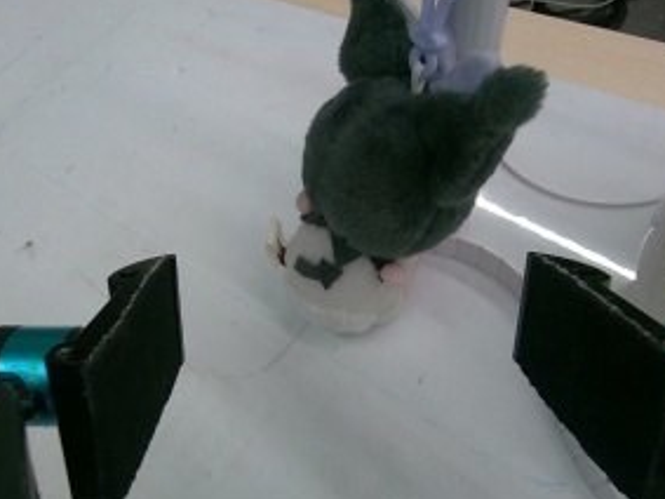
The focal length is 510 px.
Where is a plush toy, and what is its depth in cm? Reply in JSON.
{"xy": [405, 149], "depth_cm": 15.3}
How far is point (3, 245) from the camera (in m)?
0.292
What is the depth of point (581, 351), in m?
0.086
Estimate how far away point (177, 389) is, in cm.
22.6
